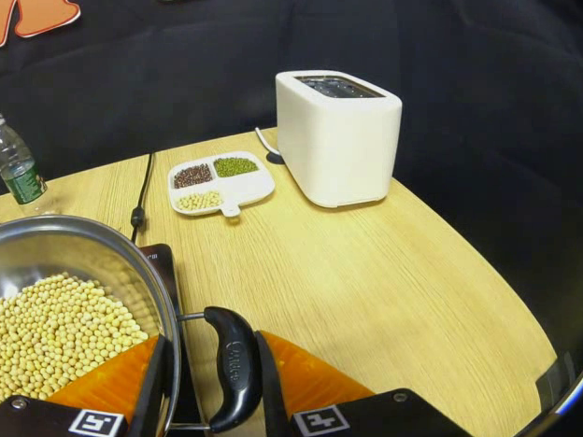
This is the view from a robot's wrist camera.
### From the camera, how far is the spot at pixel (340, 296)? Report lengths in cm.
29.7 centimetres.

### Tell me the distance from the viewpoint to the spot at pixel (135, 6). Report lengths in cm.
37.3 centimetres.

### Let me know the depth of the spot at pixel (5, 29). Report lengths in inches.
9.9 inches.

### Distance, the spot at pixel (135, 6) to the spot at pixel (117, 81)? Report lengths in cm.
19.2 centimetres.

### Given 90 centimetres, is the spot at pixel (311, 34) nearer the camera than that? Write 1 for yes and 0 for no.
1

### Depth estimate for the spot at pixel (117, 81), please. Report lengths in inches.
18.2 inches.

